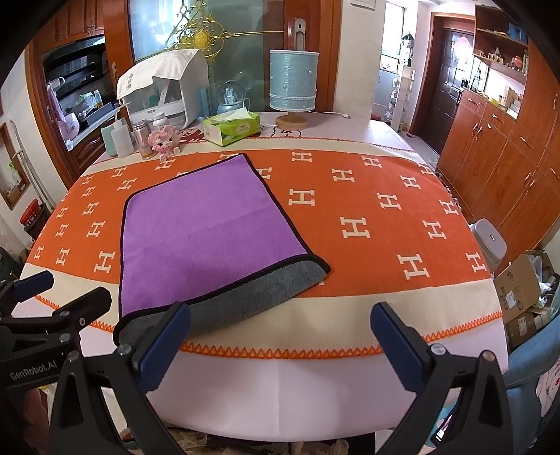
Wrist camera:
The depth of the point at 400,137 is 0.596 m.
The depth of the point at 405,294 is 0.259 m.
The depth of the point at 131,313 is 0.207 m.
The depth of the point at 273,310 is 0.251 m.
